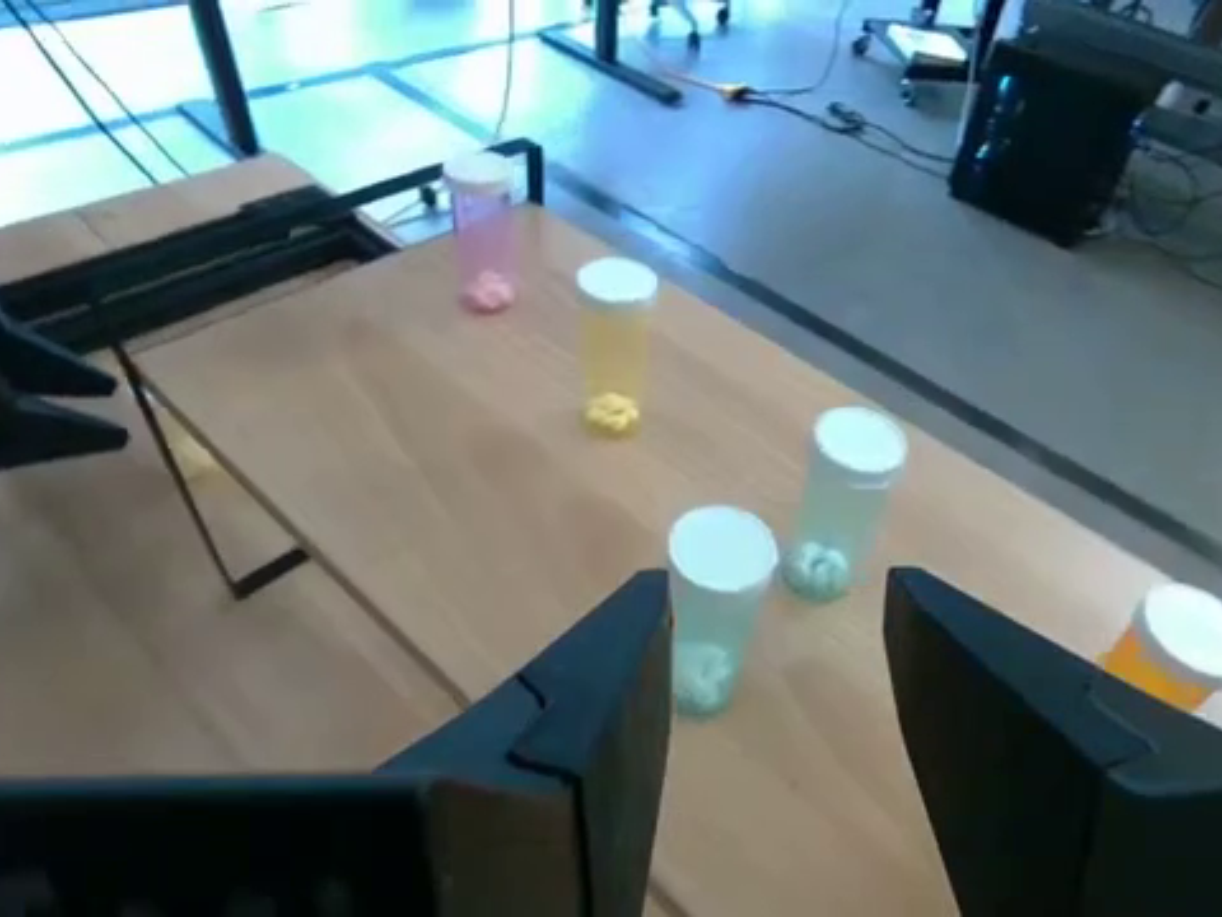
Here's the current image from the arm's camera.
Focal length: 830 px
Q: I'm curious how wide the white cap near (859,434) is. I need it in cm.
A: 2.7 cm
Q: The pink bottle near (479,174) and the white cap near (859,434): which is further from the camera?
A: The pink bottle
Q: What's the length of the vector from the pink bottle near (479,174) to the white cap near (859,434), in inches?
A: 7.2 in
